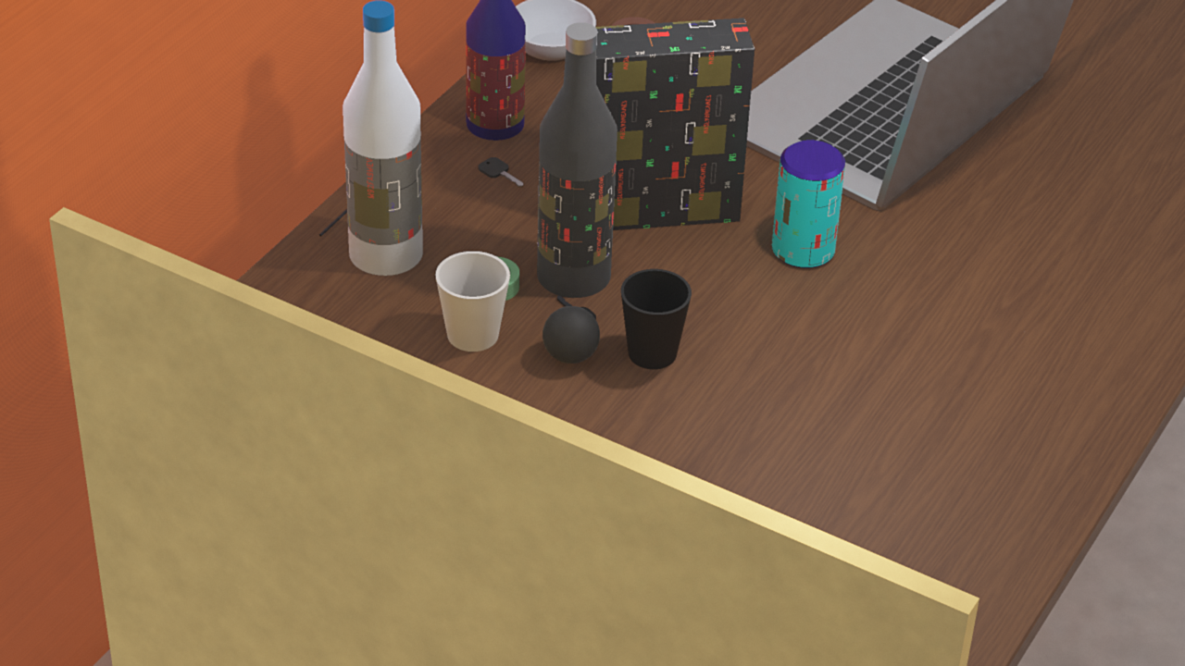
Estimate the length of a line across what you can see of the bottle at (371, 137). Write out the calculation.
Actual size ≈ 7.4 cm
Edge pixels: (344, 138), (419, 136)
Apparent size = √((419 - 344)² + (138 - 136)²) = 75 px
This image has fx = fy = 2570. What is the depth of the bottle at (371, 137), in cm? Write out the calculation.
Distance = focal length · actual size / apparent size = 2570 · 7.4 / 75 = 253.6 cm
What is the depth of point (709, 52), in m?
2.559
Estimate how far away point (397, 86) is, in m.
2.500
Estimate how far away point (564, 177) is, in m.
2.510
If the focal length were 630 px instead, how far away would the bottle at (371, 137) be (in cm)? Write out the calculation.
Distance = focal length · actual size / apparent size = 630 · 7.4 / 75 = 62.2 cm
